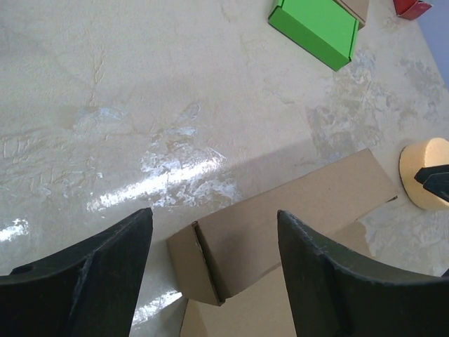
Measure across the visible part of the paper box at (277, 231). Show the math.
Real span ≈ 20.3 cm
Edges: (177, 276), (390, 181)
Apparent span = √((390 - 177)² + (276 - 181)²) = 233 px
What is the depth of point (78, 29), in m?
0.250
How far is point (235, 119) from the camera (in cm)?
30.3
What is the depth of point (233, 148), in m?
0.294
